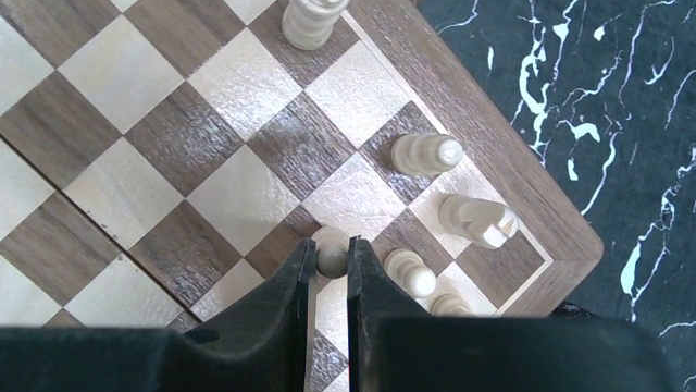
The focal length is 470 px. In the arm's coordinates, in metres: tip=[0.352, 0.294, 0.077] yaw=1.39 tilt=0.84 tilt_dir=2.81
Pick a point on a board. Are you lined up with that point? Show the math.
Board: at (134, 145)
Going straight down, the gripper lands at: (320, 235)
Error right in the image ≈ -0.066 m
Error up in the image ≈ 0.035 m
Image right, in the arm's axes = (cos(yaw), sin(yaw)) = (cos(1.39), sin(1.39)) = (0.180, 0.984)
Image up, in the arm's axes = (-sin(yaw), cos(yaw)) = (-0.984, 0.180)
Move = error right × image right + error up × image up = -0.066 × (0.180, 0.984) + 0.035 × (-0.984, 0.180) = (-0.046, -0.059) m
Target = tip + move = (0.352, 0.294) + (-0.046, -0.059) = (0.306, 0.235) m
Distance to move = √((-0.046)² + (-0.059)²) = 0.075 m
Lined up (within 0.02 m)? 0.075 ≥ 0.02, so no
